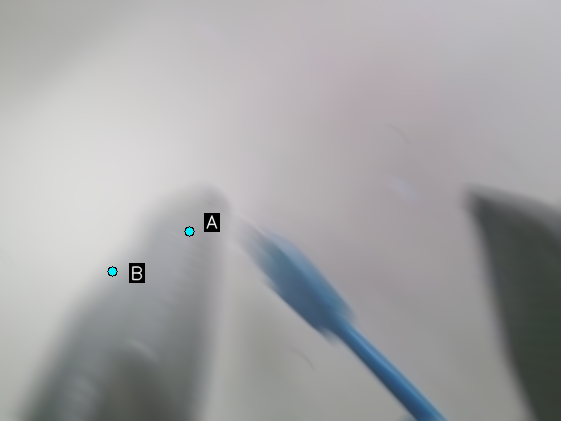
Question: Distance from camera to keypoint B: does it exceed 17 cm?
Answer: nope

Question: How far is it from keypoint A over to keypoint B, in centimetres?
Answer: approximately 1.3 cm

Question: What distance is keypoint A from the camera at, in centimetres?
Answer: approximately 7.8 cm

